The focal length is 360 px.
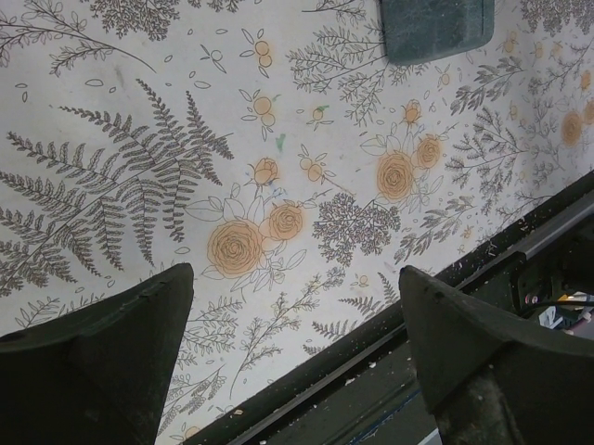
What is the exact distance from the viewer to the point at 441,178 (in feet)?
1.08

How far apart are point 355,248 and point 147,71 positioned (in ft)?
0.64

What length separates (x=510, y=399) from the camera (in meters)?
0.07

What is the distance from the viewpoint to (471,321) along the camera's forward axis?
87mm

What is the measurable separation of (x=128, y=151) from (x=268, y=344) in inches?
6.61

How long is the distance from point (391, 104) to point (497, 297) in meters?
0.25

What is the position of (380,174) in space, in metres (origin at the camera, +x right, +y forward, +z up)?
(0.068, 0.298, 0.042)

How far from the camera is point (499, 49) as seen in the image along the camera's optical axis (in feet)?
1.11

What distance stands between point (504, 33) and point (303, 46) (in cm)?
21.6

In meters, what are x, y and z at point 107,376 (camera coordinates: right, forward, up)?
(-0.045, 0.083, -0.035)

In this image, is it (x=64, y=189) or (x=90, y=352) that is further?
(x=64, y=189)

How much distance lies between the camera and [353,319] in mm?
309

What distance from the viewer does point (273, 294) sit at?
0.27 m

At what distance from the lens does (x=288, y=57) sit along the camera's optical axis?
0.25m

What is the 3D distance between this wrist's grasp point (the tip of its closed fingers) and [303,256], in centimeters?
12.9

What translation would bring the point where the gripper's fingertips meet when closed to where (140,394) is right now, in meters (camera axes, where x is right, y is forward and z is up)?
(-0.043, -0.048, -0.028)

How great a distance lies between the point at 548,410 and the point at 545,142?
418 mm

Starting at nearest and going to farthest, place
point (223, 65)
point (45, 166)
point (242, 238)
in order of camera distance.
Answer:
point (45, 166) → point (223, 65) → point (242, 238)

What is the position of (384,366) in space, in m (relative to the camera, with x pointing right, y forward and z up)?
(0.080, 0.335, -0.131)

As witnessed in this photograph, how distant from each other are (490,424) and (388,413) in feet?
0.99

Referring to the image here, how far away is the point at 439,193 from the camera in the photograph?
1.087 feet

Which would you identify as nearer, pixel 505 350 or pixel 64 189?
pixel 505 350

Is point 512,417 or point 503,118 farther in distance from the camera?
point 503,118

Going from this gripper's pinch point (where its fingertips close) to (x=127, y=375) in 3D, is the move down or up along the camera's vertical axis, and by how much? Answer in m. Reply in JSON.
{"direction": "down", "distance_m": 0.020}

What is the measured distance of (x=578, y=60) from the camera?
39.3 centimetres

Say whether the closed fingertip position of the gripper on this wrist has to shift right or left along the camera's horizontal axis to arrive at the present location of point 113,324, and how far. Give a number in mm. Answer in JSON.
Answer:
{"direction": "left", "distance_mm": 42}

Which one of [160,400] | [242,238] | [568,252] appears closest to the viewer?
[160,400]
